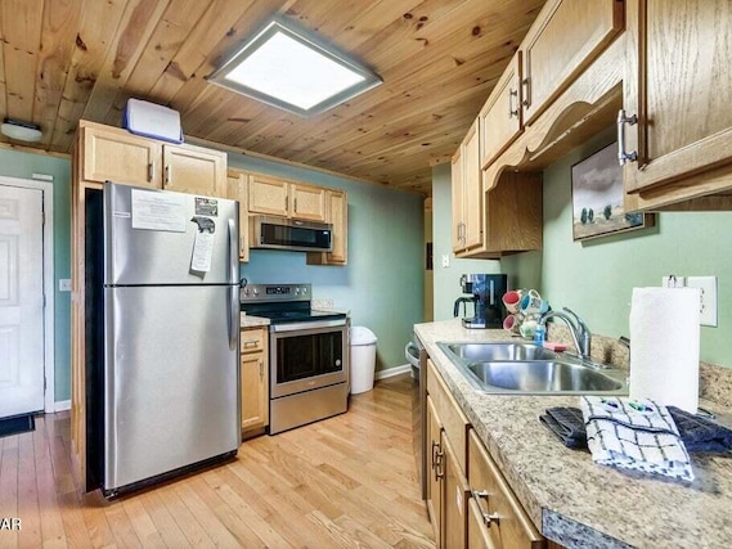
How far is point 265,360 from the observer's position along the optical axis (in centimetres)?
274

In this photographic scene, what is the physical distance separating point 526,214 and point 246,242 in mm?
2026

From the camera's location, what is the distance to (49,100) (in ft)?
7.64

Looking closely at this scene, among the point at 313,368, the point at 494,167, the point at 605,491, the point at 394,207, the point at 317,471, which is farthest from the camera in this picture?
the point at 394,207

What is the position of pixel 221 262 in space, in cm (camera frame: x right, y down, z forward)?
(-84, -7, 225)

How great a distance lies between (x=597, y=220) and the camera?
1435mm

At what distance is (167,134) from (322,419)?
230cm

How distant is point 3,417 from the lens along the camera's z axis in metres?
3.01

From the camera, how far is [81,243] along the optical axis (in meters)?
2.05

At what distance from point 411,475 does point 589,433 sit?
69.6 inches

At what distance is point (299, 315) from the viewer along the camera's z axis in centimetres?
321

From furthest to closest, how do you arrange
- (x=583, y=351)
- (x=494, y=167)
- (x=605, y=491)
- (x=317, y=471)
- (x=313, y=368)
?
(x=313, y=368) > (x=317, y=471) > (x=494, y=167) > (x=583, y=351) > (x=605, y=491)

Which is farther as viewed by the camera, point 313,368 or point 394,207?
point 394,207

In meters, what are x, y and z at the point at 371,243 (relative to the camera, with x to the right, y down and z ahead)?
(0.06, -0.35, 4.29)

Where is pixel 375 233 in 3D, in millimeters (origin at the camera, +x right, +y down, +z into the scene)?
(105, -471, 4346)

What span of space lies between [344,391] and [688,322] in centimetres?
276

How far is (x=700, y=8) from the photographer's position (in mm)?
582

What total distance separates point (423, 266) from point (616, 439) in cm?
432

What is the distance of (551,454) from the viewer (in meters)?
0.65

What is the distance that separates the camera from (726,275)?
877 millimetres

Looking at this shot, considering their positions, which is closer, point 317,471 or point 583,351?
point 583,351

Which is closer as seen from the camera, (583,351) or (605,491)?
(605,491)

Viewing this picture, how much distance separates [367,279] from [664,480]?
373 centimetres
